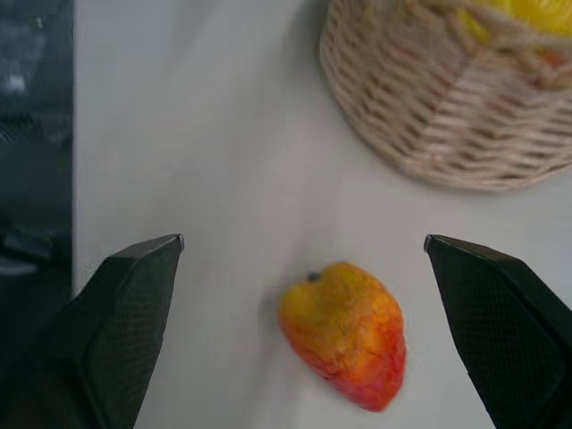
Query: Estimate the camera's range to the basket wall located at 447,126. Answer in mm. A rough figure will do.
Result: 185 mm
Query: Tell me which of the spot at pixel 497,285 and the spot at pixel 494,166 sits nearer to the lens.
Result: The spot at pixel 497,285
Query: Find the distance between the basket wall located at 447,126 and the apple located at 344,332. Answer in mm. A rough figure will do.
Result: 121 mm
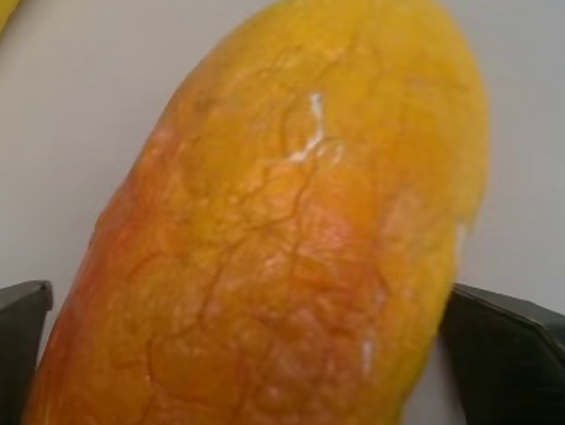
Query: Estimate the camera's range to the orange-red mango located at 267,327. Answer in mm. A rough figure will do.
Result: 58 mm
Query: Find the distance between the spot at pixel 381,40 and the spot at pixel 35,43. Answer in mm. A rough figure will do.
Result: 86 mm
